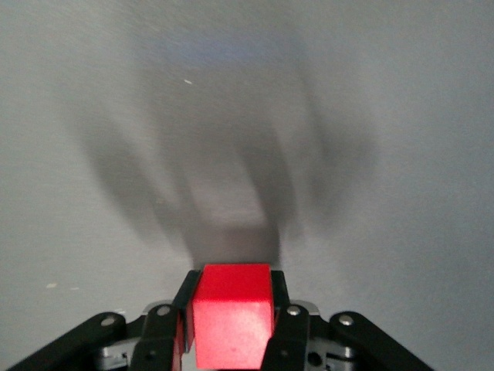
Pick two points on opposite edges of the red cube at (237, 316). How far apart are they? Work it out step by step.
Actual span: about 3.3 cm
Edge pixels: (193, 316), (273, 316)
Apparent span = 273 - 193 = 80 px
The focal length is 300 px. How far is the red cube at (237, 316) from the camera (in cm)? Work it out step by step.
Distance = focal length * actual span / apparent span = 300 * 3.3 / 80 = 12.4 cm
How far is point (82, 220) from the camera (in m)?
0.15
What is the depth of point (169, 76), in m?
0.14
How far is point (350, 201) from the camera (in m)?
0.16
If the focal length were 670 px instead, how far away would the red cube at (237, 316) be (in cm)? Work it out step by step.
Distance = focal length * actual span / apparent span = 670 * 3.3 / 80 = 27.6 cm
